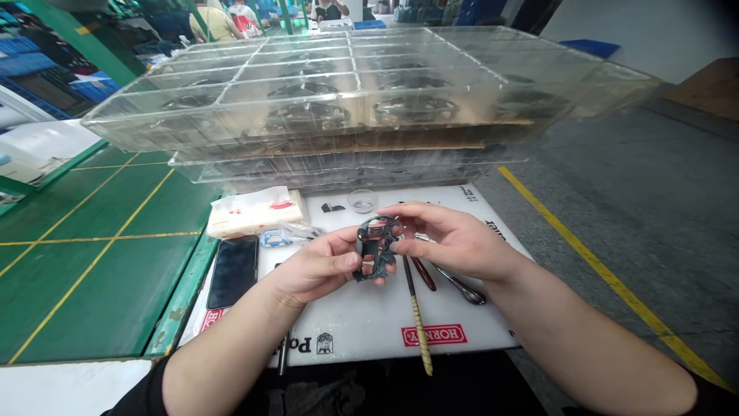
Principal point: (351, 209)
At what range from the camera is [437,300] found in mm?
288

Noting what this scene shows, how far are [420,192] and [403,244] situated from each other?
0.294 meters

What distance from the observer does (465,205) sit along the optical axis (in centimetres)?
40.5

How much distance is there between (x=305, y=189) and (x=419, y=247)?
0.310 m

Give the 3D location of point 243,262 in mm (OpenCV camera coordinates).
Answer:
(-200, 130, 336)

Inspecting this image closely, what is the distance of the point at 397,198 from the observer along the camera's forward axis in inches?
16.80

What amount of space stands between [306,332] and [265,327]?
3.56 inches

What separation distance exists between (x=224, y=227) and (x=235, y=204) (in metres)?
0.061

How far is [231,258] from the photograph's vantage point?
343 mm

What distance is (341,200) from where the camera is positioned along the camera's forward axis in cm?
43.3

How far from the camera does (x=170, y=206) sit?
0.486 meters

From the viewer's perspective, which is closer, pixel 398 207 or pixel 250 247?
pixel 398 207

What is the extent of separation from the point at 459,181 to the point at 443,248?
340 mm

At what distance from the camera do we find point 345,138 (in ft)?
0.847

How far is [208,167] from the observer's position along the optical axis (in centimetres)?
31.5

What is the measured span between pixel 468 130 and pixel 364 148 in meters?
0.141

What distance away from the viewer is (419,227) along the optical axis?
0.269 meters

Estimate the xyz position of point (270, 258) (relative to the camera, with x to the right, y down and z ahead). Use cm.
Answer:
(-15.8, 12.4, 35.3)

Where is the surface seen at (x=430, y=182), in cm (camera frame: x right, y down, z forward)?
(19.4, -9.0, 44.9)
